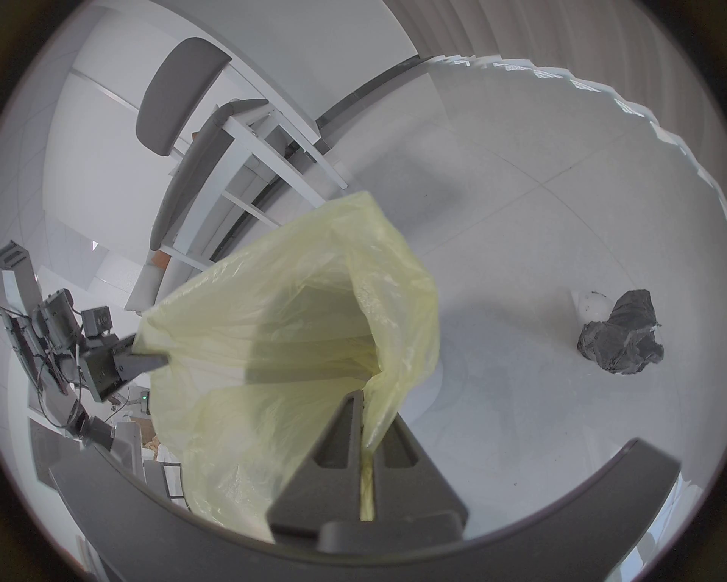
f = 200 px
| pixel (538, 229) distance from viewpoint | 0.290 metres |
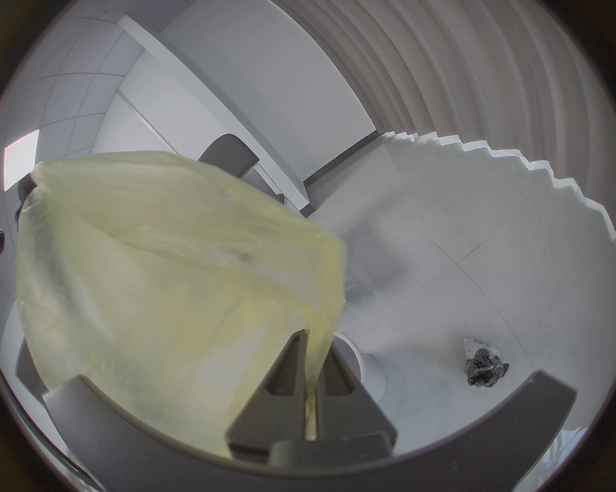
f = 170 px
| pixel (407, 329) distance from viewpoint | 0.447 metres |
